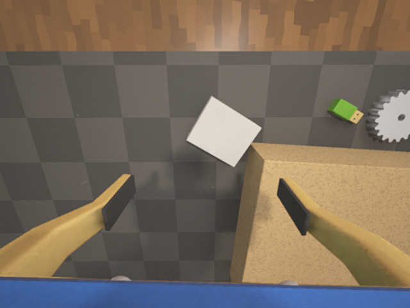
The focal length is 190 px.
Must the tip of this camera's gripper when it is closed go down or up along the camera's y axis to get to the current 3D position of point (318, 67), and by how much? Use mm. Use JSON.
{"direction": "up", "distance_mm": 107}

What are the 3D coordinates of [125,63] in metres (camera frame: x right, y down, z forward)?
(-0.081, -0.092, 0.189)

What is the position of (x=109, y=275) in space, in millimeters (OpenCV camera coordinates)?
(-148, 188, 289)

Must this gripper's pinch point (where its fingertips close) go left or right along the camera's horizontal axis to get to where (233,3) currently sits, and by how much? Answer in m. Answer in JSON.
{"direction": "right", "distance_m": 0.115}

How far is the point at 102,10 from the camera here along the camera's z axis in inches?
30.01

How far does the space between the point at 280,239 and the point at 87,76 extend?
26.3 centimetres

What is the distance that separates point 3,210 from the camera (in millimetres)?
248

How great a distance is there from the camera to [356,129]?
214mm

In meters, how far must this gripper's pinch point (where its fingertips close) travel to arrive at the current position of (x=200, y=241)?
0.195

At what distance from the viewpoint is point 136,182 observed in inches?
9.24

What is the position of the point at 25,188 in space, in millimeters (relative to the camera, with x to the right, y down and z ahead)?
(-229, 45, 237)

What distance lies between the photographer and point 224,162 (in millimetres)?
227

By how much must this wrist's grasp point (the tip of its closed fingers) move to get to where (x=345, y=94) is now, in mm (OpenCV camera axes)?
(151, -82, 95)

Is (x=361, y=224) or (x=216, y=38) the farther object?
(x=216, y=38)

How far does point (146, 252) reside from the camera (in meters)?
0.274

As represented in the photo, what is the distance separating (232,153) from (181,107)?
7.6cm

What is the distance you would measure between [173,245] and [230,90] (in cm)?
22.5

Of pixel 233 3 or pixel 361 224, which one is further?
pixel 233 3

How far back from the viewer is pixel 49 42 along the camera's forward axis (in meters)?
0.799

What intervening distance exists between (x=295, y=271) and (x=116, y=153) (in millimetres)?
246

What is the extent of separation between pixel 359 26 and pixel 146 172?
3.525 ft

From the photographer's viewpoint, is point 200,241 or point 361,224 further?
point 200,241

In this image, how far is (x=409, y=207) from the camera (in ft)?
0.593

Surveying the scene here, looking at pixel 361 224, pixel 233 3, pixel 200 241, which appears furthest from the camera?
pixel 233 3

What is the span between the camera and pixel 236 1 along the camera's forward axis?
754 millimetres

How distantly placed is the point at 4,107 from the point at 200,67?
218mm

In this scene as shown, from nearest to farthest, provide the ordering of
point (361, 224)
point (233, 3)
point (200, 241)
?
1. point (361, 224)
2. point (200, 241)
3. point (233, 3)
